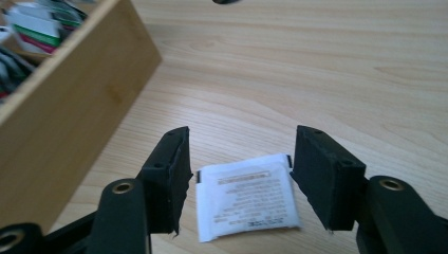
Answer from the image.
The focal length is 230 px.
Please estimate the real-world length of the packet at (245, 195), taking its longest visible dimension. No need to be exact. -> 7cm
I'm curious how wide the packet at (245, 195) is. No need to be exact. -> 5cm
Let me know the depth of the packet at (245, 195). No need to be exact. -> 15cm
